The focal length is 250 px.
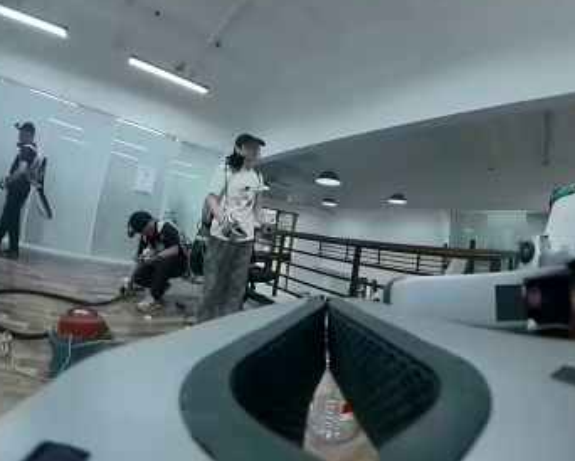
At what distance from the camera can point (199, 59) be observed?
385.2 cm

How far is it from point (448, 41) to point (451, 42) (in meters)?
0.05

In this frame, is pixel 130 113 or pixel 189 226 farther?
pixel 189 226

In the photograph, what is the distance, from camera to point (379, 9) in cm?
228.8

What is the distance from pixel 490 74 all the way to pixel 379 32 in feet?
5.49

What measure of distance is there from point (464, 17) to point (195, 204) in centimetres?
531.4

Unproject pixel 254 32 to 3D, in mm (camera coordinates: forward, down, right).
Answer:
(3151, -2972, -610)

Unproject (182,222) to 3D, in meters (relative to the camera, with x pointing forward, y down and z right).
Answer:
(4.978, -0.099, -2.070)

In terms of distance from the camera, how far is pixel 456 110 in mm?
1813

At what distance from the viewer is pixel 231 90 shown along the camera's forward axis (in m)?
4.67

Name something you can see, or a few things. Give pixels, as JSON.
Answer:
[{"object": "vacuum cleaner", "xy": [81, 330]}]

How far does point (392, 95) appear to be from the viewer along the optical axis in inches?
92.51

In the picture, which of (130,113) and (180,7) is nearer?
(180,7)

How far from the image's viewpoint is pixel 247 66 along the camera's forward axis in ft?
13.02

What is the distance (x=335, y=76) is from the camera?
3.05 metres

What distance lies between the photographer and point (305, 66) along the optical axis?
141.54 inches

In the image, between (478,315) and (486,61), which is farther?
(486,61)

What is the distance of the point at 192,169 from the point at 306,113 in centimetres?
267.9
